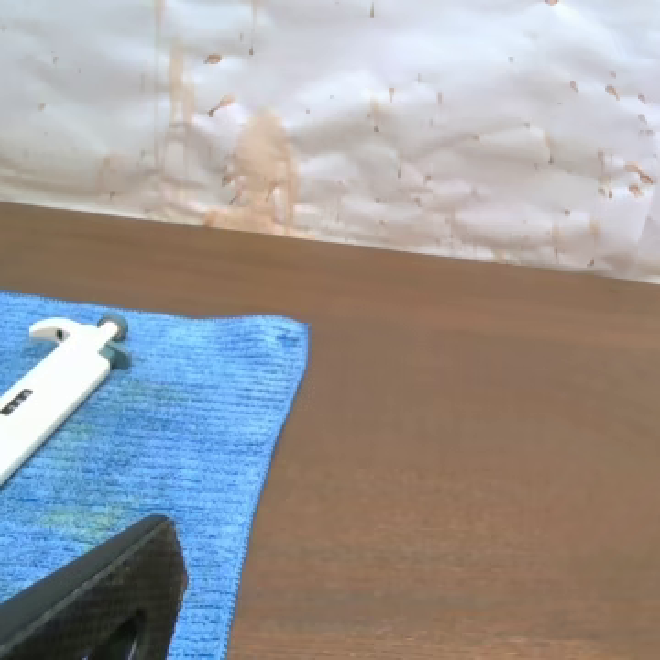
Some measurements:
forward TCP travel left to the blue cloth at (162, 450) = 7.2 inches.
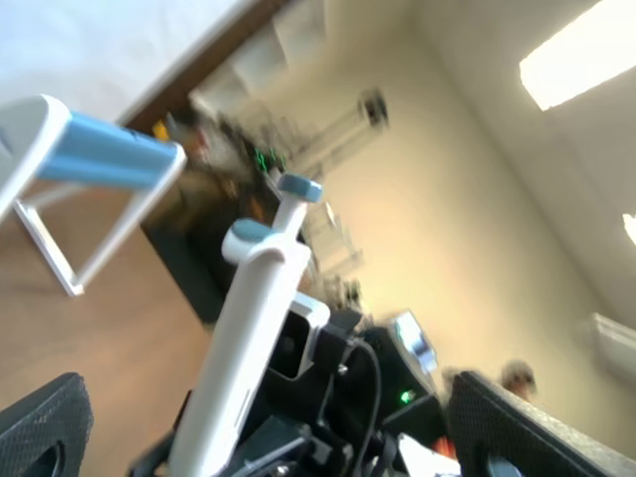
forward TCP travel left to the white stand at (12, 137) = 10.9 inches.
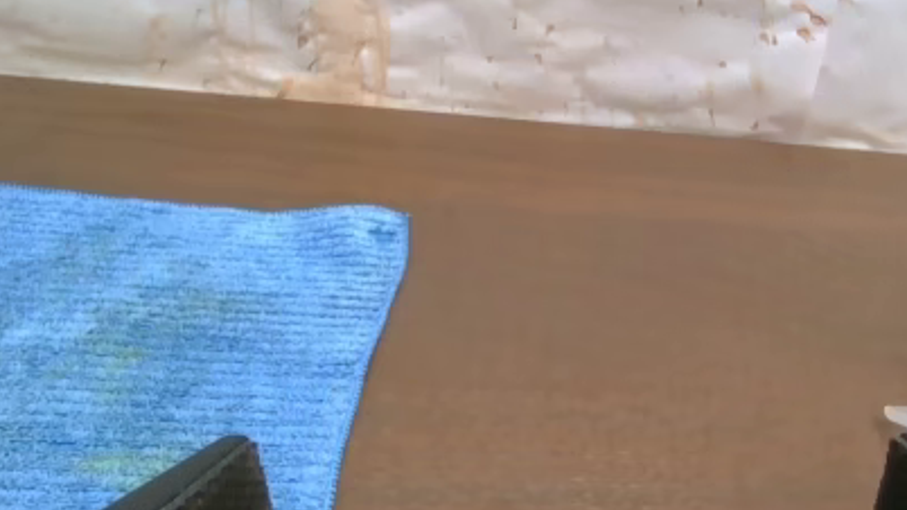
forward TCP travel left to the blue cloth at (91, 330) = 7.6 inches.
